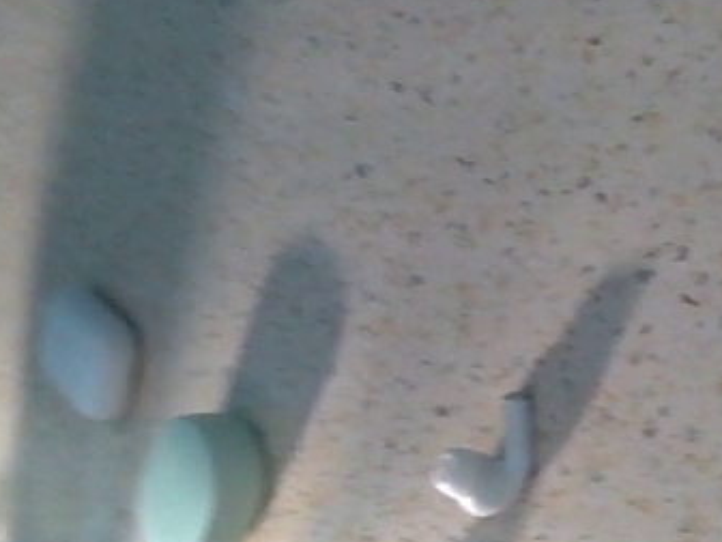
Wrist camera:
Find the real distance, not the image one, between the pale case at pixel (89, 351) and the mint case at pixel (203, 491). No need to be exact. 10 cm
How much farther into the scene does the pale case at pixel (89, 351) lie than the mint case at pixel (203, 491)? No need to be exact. 7 cm
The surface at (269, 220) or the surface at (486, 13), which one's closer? The surface at (486, 13)
